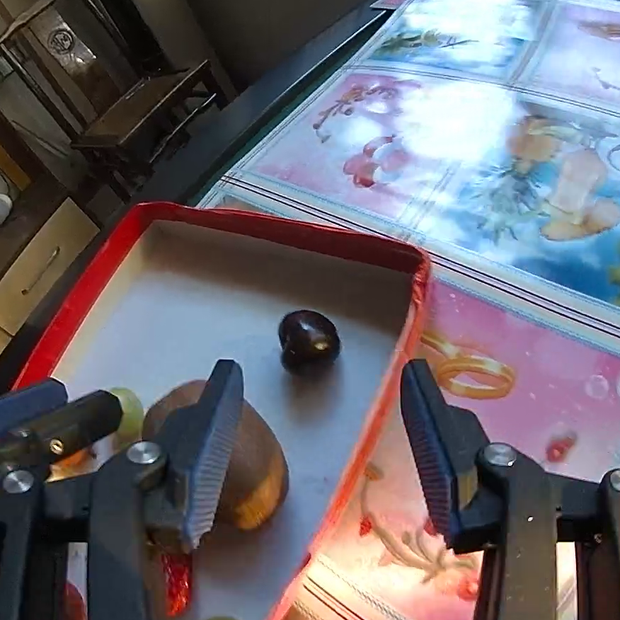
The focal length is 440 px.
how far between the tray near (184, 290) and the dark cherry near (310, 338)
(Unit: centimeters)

The distance is about 10.0 cm.

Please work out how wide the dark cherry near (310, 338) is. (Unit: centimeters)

It's about 2.4 cm across.

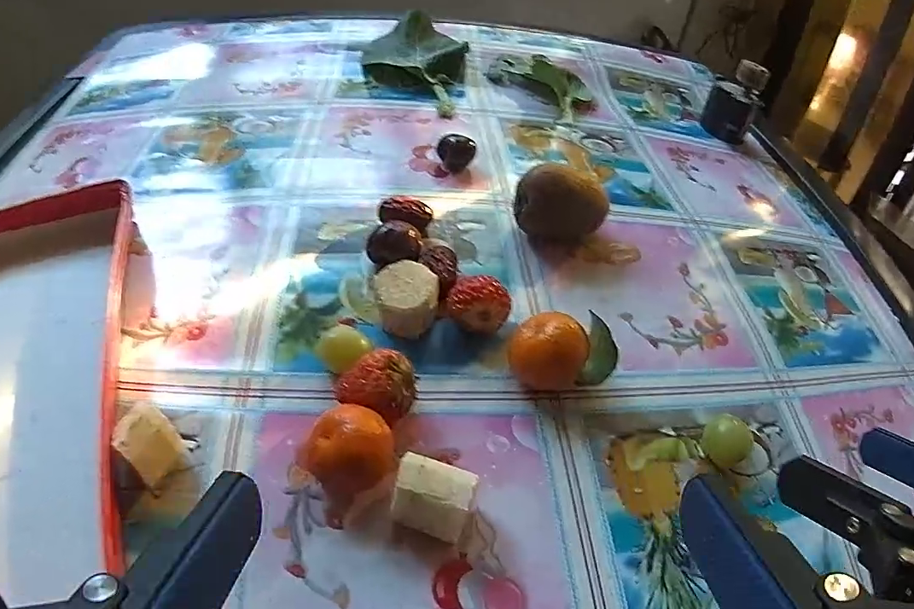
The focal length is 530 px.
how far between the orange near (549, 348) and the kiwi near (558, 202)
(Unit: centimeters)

The distance is about 10.7 cm.

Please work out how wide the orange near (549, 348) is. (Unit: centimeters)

It's about 3.6 cm across.

